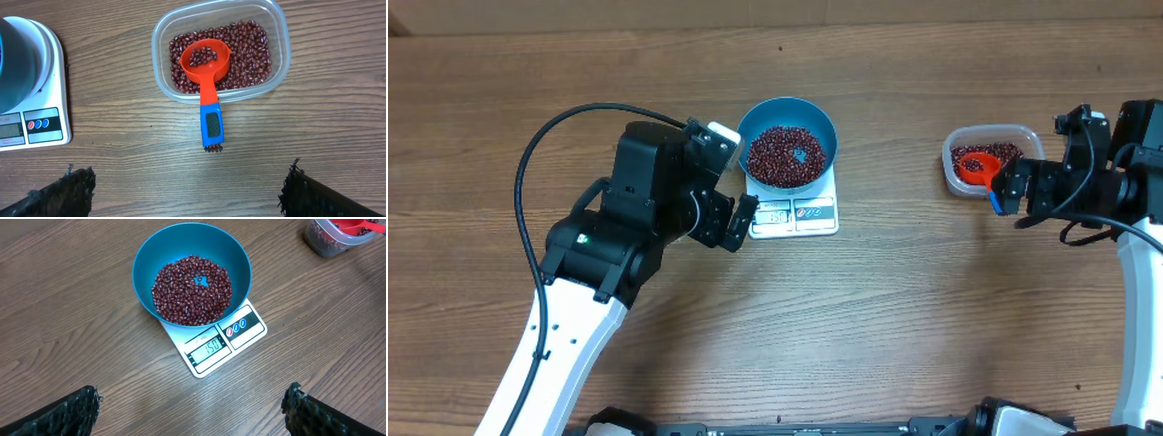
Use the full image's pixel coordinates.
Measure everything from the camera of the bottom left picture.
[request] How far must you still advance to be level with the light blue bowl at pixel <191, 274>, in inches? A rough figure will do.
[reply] 11 in
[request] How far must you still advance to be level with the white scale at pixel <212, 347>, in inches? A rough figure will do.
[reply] 8 in
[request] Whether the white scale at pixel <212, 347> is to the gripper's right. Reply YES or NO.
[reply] YES
